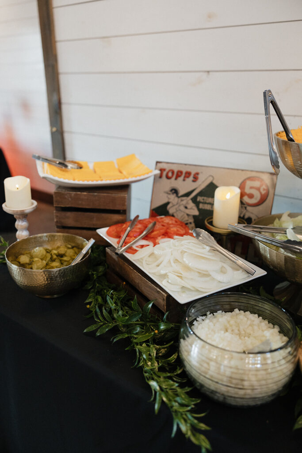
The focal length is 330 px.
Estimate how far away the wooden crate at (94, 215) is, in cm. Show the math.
Opposite edges: (53, 214), (129, 214)
Physical span ~ 25.8 cm
Span in the image = 129 - 53 = 76 px
Distance from the camera = focal length * physical span / span in the image = 330 * 25.8 / 76 = 112.0 cm
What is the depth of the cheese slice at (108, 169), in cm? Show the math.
Opposite edges: (93, 163), (127, 177)
Physical span ~ 13.2 cm
Span in the image = sqrt((127 - 93)**2 + (177 - 163)**2) = 37 px
Distance from the camera = focal length * physical span / span in the image = 330 * 13.2 / 37 = 117.7 cm
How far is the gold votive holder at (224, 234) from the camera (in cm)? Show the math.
Opposite edges: (204, 220), (236, 243)
Physical span ~ 12.0 cm
Span in the image = sqrt((236 - 204)**2 + (243 - 220)**2) = 39 px
Distance from the camera = focal length * physical span / span in the image = 330 * 12.0 / 39 = 101.5 cm
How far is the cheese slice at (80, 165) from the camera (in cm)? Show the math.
Opposite edges: (68, 162), (89, 164)
Physical span ~ 7.9 cm
Span in the image = sqrt((89 - 68)**2 + (164 - 162)**2) = 21 px
Distance from the camera = focal length * physical span / span in the image = 330 * 7.9 / 21 = 124.1 cm
